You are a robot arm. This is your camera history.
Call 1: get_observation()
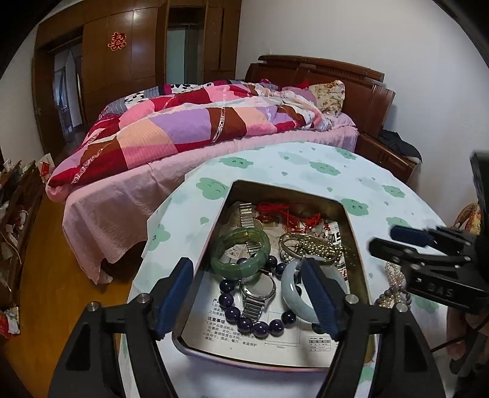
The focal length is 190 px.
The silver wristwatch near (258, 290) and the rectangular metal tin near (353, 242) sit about 0.112 meters from each other.
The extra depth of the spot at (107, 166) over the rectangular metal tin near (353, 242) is 0.357 meters.
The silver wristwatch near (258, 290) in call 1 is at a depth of 0.162 meters.
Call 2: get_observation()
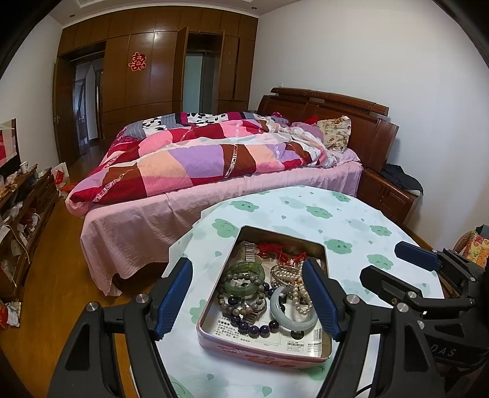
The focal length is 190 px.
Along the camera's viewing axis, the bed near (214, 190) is 0.824 meters out.
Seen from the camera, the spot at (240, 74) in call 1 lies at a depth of 2.686 meters.
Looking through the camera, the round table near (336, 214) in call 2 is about 0.452 meters away.
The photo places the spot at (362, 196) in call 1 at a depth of 0.313 meters.
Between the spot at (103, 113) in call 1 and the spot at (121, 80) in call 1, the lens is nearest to the spot at (103, 113) in call 1.
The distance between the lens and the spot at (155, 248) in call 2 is 0.753 meters.
